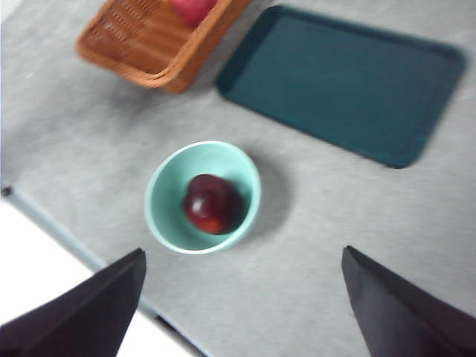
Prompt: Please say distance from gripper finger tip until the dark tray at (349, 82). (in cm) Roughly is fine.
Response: 33 cm

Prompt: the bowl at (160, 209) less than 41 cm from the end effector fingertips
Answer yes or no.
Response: Yes

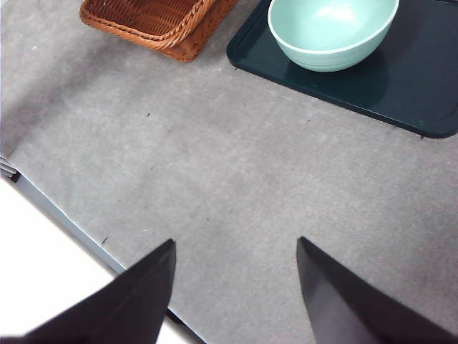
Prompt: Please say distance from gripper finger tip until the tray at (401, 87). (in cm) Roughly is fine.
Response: 27 cm

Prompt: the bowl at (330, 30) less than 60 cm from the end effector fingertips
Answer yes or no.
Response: Yes

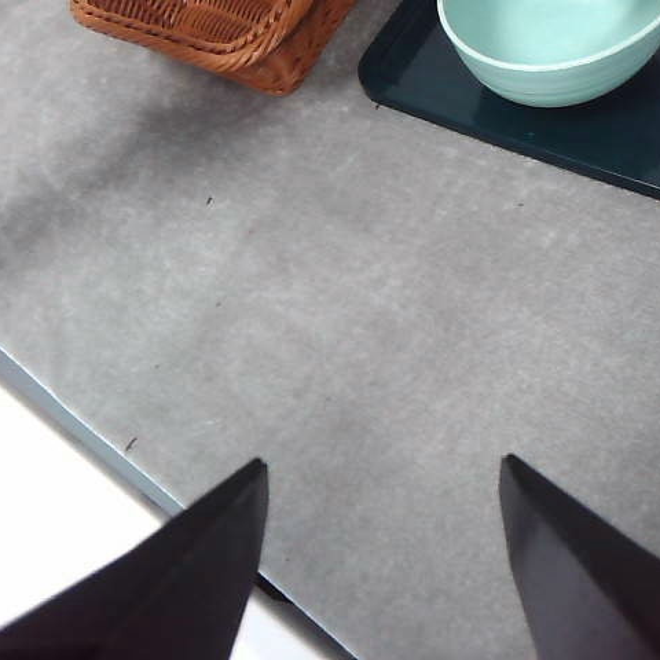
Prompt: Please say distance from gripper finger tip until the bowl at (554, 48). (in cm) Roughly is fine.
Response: 31 cm

